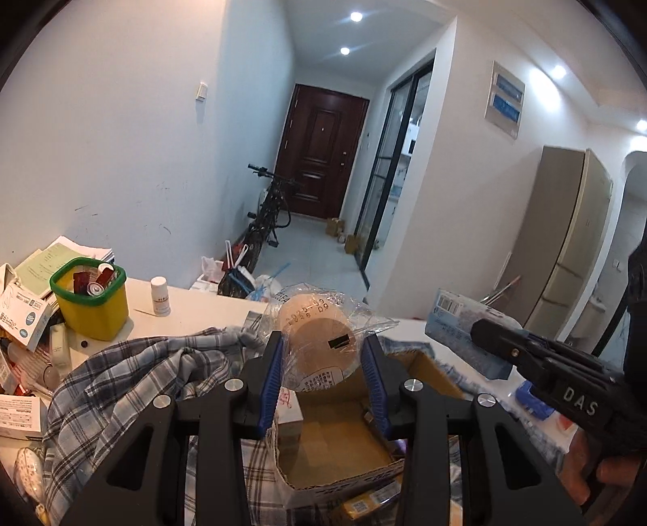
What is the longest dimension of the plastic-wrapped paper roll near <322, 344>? Best guess, 52 millimetres.
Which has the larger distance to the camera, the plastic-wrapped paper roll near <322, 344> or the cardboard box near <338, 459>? The cardboard box is further.
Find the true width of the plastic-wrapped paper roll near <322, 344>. Probably around 33 millimetres.
